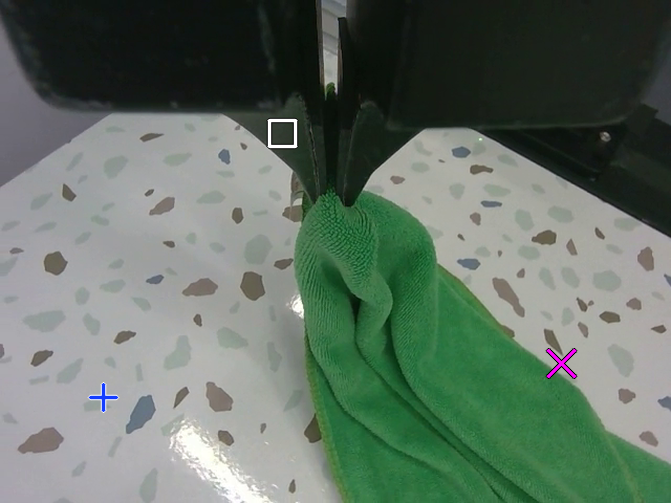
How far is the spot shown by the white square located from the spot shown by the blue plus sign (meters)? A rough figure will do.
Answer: approx. 0.23 m
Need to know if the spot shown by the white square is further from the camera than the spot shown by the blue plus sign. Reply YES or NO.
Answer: NO
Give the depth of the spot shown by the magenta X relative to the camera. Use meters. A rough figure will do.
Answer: approx. 0.26 m
